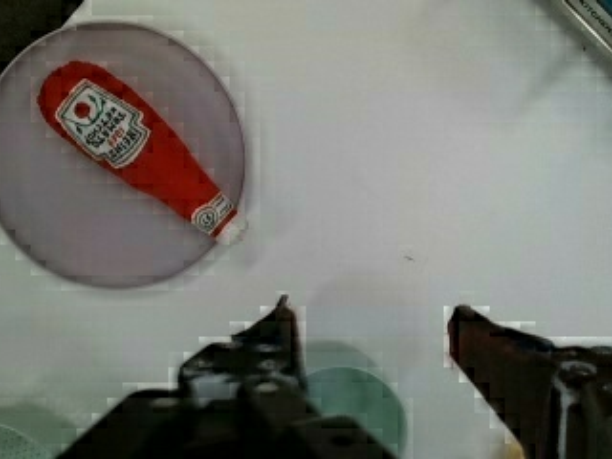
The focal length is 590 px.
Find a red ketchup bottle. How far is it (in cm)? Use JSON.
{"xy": [96, 111], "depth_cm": 47.1}
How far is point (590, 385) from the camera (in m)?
0.115
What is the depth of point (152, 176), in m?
0.478
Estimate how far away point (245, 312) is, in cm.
54.0
